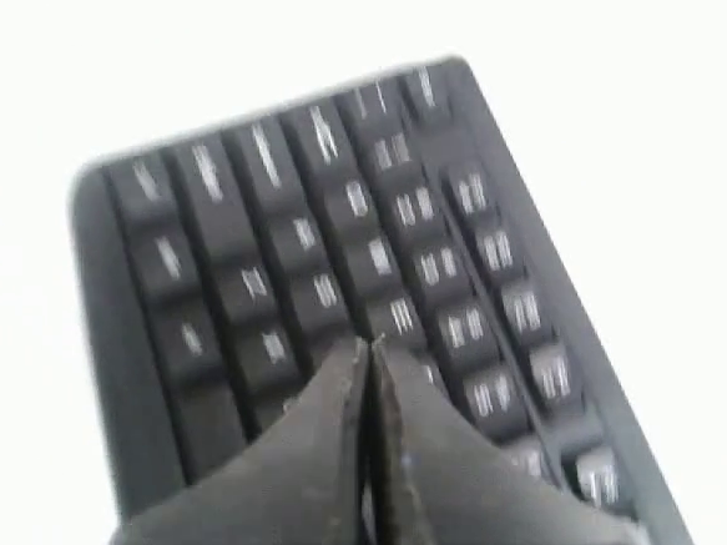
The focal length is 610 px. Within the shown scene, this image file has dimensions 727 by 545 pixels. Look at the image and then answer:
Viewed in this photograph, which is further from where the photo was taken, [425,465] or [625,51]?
[625,51]

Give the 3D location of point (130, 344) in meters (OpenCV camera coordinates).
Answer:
(-0.067, 0.021, 0.179)

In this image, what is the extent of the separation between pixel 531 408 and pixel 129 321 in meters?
0.119

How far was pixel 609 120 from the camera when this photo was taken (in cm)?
21.9

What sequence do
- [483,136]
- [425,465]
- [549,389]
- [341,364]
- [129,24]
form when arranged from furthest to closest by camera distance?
1. [129,24]
2. [483,136]
3. [549,389]
4. [341,364]
5. [425,465]

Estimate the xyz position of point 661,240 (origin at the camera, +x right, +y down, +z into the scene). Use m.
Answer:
(0.100, -0.011, 0.209)

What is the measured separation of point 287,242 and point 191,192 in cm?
3.4

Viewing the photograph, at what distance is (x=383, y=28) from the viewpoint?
0.741ft

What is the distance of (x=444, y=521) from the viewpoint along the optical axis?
57mm

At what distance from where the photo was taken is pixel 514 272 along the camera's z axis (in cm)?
18.5

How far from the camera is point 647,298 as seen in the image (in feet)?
0.669

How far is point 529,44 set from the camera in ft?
0.741

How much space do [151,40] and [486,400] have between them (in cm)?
17.0

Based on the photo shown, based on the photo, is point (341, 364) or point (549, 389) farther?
point (549, 389)

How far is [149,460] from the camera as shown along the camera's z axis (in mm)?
171

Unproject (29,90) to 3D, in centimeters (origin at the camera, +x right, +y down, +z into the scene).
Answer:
(-11.7, -6.4, 21.4)

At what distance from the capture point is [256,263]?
0.183 meters

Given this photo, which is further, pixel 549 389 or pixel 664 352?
pixel 664 352

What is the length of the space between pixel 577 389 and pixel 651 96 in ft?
0.379

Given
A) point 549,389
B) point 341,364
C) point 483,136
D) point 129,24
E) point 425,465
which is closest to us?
point 425,465

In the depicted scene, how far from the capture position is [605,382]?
0.180 metres

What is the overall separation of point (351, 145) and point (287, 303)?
5.5cm

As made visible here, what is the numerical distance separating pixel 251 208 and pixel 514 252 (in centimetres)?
8.1
